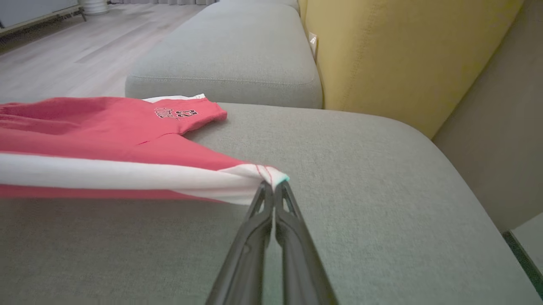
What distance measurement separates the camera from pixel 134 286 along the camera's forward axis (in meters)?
0.168

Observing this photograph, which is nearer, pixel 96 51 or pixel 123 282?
pixel 123 282

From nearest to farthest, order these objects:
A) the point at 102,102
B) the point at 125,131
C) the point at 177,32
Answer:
the point at 125,131 → the point at 102,102 → the point at 177,32

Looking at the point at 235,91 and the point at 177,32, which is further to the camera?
the point at 177,32

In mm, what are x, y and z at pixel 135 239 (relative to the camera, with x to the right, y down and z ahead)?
(-126, 66, 192)

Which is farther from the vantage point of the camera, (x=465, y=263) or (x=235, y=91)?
(x=235, y=91)

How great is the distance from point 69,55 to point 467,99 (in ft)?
7.619

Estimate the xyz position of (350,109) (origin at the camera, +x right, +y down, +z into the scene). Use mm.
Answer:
(196, -149, 523)

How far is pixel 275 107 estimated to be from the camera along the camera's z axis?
1.333ft

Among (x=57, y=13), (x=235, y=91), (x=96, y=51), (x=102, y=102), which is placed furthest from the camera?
(x=57, y=13)

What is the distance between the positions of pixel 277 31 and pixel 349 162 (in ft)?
2.350

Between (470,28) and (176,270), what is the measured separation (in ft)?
1.997

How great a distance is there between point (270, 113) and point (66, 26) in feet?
10.002

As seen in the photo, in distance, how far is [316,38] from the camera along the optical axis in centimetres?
76.3

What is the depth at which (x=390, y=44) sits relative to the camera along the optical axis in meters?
0.407

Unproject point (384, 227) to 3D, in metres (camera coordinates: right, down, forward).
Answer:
(0.121, 0.062, 0.221)

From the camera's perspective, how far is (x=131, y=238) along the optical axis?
19.2 centimetres

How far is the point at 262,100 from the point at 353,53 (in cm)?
24.0

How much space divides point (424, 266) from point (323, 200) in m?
0.113

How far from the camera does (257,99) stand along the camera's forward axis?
0.556 meters

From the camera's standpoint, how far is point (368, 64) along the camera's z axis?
443mm

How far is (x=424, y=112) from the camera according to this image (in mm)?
506

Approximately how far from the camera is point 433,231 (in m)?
0.224
